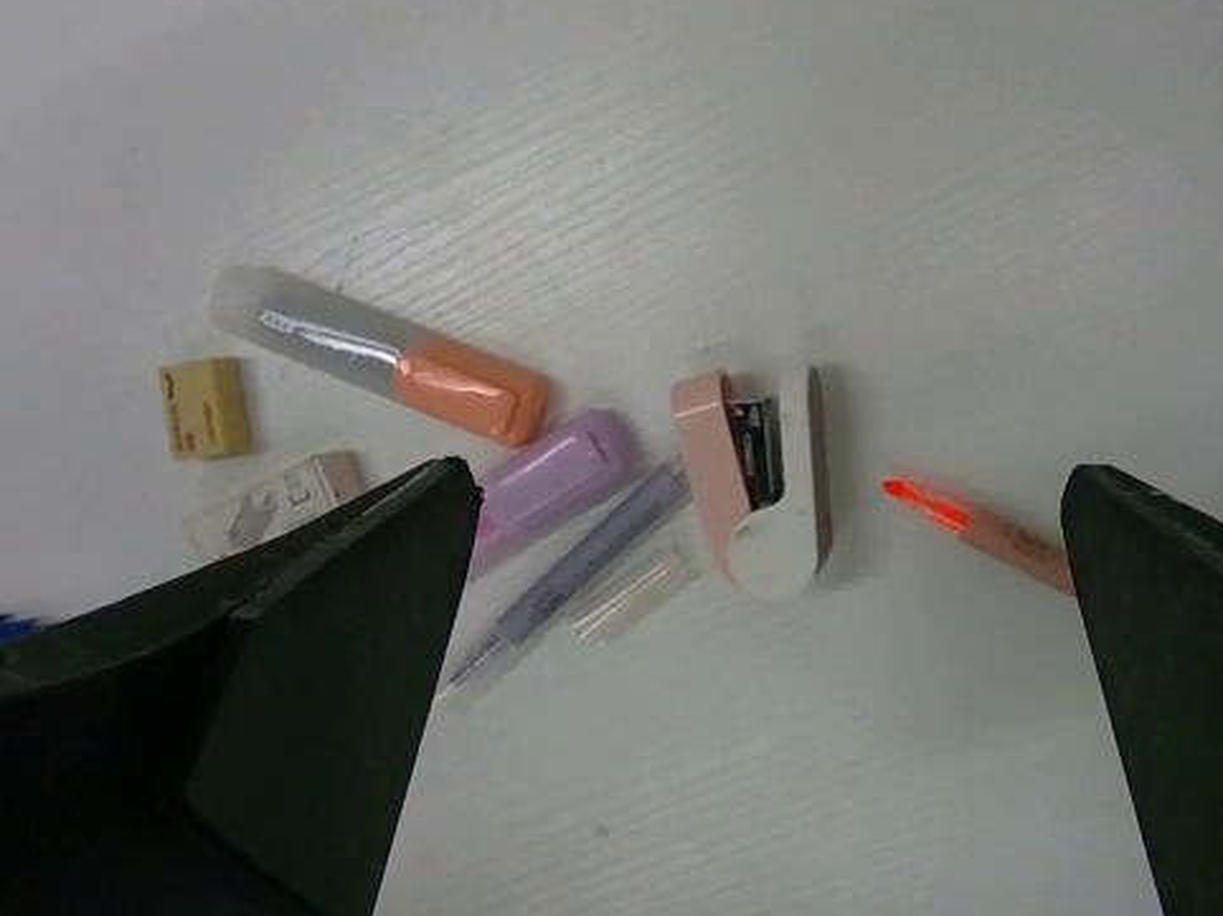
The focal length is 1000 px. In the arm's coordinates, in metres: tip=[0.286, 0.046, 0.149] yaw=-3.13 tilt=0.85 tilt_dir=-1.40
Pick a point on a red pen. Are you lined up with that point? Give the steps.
Red pen: pixel (983, 529)
Where the gripper would land if lowered vertically: (859, 405)
Gap right in the image ≈ 0.036 m
Gap up in the image ≈ -0.034 m
Image right, in the arm's axes = (cos(yaw), sin(yaw)) = (cos(-3.13), sin(-3.13)) = (-1.000, -0.012)
Image up, in the arm's axes = (-sin(yaw), cos(yaw)) = (0.012, -1.000)
Move = gap right × image right + gap up × image up = 0.036 × (-1.000, -0.012) + (-0.034) × (0.012, -1.000) = (-0.036, 0.034) m
Target = tip + move = (0.286, 0.046) + (-0.036, 0.034) = (0.250, 0.080) m
Distance to move = √((-0.036)² + 0.034²) = 0.050 m
Lined up (within 0.02 m)? 0.050 ≥ 0.02, so no
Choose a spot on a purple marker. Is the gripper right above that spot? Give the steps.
Purple marker: pixel (582, 458)
Where the gripper would land if lowered vertically: (859, 405)
Gap right in the image ≈ -0.081 m
Gap up in the image ≈ -0.016 m
Image right, in the arm's axes = (cos(yaw), sin(yaw)) = (cos(-3.13), sin(-3.13)) = (-1.000, -0.012)
Image up, in the arm's axes = (-sin(yaw), cos(yaw)) = (0.012, -1.000)
Move = gap right × image right + gap up × image up = -0.081 × (-1.000, -0.012) + (-0.016) × (0.012, -1.000) = (0.081, 0.017) m
Target = tip + move = (0.286, 0.046) + (0.081, 0.017) = (0.367, 0.063) m
Distance to move = √(0.081² + 0.017²) = 0.083 m
Lined up (within 0.02 m)? 0.083 ≥ 0.02, so no
